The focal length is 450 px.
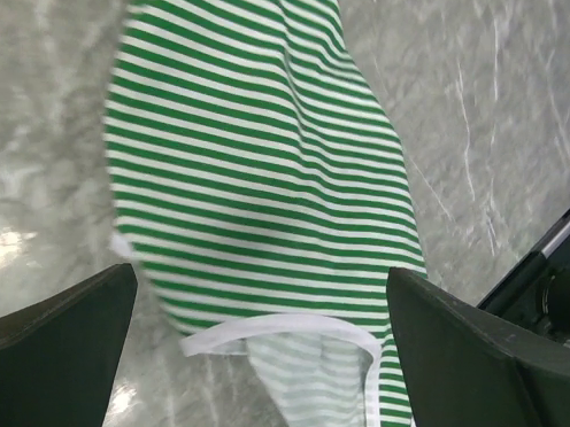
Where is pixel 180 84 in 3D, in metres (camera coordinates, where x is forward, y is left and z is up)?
(0.270, 0.063, 0.078)

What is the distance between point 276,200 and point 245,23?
11.2cm

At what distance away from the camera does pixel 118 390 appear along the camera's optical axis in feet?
0.932

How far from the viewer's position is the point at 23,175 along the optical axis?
0.274 metres

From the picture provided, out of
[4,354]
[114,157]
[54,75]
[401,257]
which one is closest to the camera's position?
[4,354]

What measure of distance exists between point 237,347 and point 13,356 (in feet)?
0.791

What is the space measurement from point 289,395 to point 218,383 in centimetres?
4.9

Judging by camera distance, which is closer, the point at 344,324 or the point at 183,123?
the point at 183,123

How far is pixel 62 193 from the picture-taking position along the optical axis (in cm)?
28.2

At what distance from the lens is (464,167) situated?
41.2cm

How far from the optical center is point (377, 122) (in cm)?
35.2

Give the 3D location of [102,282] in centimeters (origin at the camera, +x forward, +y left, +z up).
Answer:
(12.3, 5.0, -1.9)

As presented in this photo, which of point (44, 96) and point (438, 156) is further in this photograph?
point (438, 156)

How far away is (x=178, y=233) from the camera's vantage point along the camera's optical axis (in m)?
0.269

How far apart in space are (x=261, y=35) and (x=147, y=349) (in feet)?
0.711

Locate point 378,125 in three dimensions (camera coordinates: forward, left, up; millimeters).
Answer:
(352, -73, 68)

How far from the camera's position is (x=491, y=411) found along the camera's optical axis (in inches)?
3.02

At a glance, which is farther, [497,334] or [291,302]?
[291,302]

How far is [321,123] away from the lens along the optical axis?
0.331 meters

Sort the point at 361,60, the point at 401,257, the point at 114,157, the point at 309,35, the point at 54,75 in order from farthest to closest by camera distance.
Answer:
the point at 361,60, the point at 401,257, the point at 309,35, the point at 54,75, the point at 114,157

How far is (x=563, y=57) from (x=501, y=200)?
0.185 m

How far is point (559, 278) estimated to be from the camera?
41.7cm

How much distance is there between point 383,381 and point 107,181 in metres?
0.255
